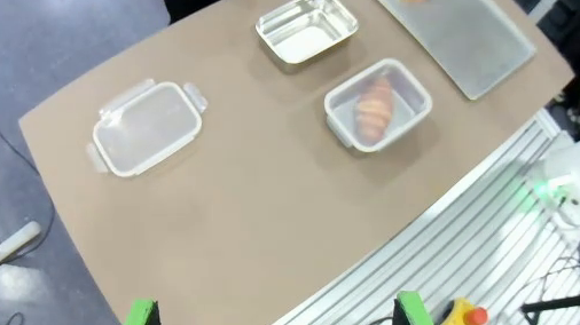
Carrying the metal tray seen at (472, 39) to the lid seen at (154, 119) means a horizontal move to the left in the frame.
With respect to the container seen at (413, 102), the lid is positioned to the left in the frame.
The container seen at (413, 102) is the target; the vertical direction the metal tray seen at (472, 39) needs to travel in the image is down.
